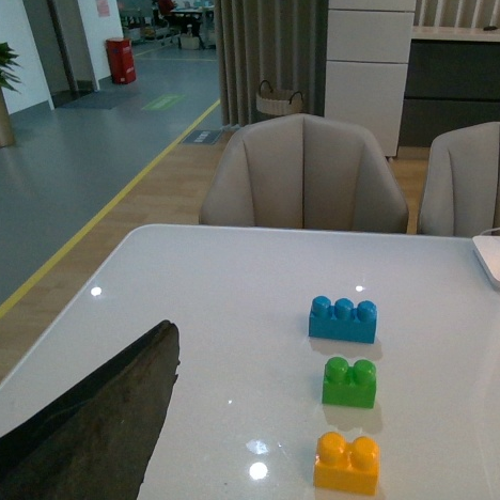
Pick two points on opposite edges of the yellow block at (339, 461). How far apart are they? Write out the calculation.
Physical size ≈ 6.2 cm
Endpoints: (315, 458), (379, 467)
Apparent size = sqrt((379 - 315)^2 + (467 - 458)^2) = 65 px
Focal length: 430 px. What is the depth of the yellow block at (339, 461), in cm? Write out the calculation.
Depth = focal length * physical size / apparent size = 430 * 6.2 / 65 = 41.0 cm
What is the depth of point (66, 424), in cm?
6.5
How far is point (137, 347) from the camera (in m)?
0.085
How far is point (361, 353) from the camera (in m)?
0.595
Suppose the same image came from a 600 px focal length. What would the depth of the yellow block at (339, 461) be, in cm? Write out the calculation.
Depth = focal length * physical size / apparent size = 600 * 6.2 / 65 = 57.2 cm
